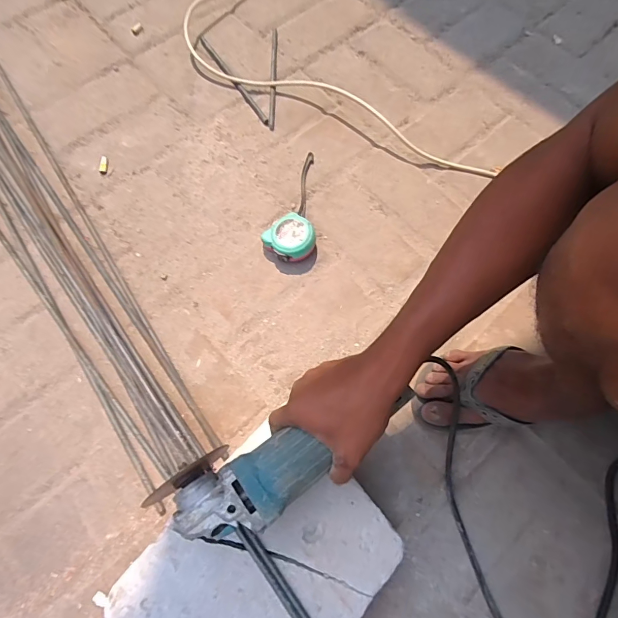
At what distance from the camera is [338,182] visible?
2.082 ft

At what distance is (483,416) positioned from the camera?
18.29 inches

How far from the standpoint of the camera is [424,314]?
1.068ft

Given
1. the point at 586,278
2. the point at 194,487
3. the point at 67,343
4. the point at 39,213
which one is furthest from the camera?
the point at 39,213

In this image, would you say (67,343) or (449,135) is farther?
(449,135)

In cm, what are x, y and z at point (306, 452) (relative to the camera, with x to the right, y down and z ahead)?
(-0.2, 12.9, 35.5)

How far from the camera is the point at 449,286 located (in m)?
0.318

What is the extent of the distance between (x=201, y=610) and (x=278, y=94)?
0.738 meters

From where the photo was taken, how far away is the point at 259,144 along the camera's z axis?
65.9 cm

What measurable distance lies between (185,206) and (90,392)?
304 mm

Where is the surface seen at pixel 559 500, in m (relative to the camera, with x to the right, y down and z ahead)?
(0.306, 0.235, 0.475)

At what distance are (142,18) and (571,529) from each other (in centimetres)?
109.6

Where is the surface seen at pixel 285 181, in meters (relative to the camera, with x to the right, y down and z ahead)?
(-0.038, -0.205, 0.633)

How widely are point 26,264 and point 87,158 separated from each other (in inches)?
8.03

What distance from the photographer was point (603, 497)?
473 millimetres

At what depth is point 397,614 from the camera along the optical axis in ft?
1.426

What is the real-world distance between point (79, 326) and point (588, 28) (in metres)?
1.063

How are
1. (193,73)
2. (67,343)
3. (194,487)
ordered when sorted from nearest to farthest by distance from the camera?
(194,487), (67,343), (193,73)

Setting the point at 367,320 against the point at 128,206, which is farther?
the point at 128,206

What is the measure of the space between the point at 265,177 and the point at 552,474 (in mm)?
581

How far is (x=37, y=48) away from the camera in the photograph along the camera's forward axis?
75.8 cm

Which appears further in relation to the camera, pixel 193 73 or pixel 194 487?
pixel 193 73

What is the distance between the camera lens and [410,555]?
1.496 feet
